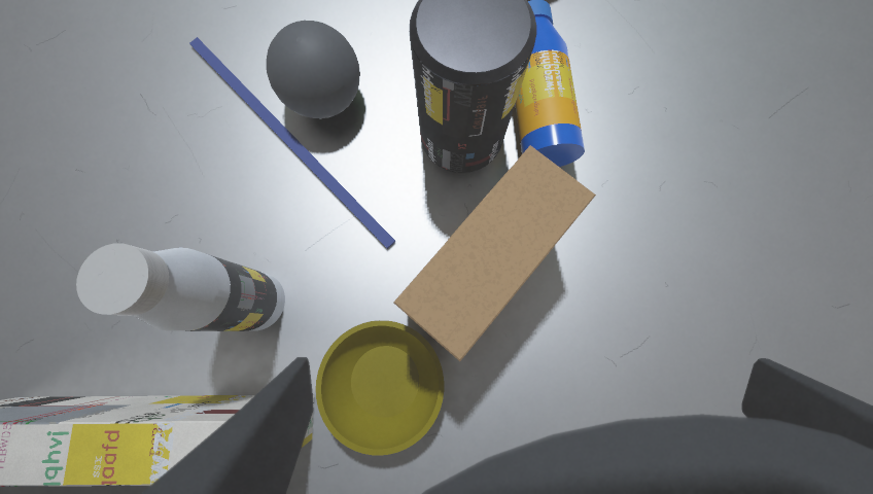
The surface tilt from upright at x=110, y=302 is 90°.
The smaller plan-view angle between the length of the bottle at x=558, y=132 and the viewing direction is 1°.
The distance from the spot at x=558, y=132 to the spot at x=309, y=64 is 6.8 in.
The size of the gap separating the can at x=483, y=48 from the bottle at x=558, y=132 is 0.3 in.
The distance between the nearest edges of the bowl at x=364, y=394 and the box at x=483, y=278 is 0.2 in.
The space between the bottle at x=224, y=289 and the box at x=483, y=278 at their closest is 3.6 in.
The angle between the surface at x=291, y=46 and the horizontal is 11°.
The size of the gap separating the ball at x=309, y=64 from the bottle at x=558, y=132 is 4.6 in.
